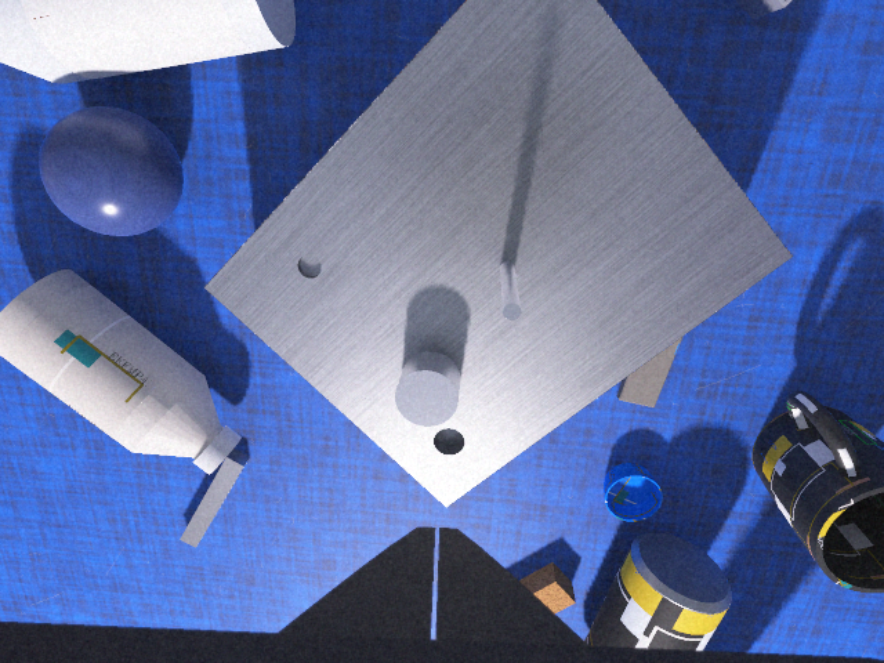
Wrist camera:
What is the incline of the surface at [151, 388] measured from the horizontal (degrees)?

50

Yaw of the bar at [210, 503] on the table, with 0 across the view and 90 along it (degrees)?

58

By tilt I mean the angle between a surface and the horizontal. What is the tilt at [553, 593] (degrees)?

1

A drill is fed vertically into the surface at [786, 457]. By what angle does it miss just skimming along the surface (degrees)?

2

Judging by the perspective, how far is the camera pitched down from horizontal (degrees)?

68

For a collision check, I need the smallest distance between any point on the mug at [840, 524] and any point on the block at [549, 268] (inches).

3

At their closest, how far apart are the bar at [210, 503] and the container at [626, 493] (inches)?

10

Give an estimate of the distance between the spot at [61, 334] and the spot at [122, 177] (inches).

4

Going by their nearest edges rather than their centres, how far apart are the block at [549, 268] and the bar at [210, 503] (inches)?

5

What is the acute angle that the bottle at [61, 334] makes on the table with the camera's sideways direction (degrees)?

43

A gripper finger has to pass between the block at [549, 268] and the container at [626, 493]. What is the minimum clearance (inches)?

3

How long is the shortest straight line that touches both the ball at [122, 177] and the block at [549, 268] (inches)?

2

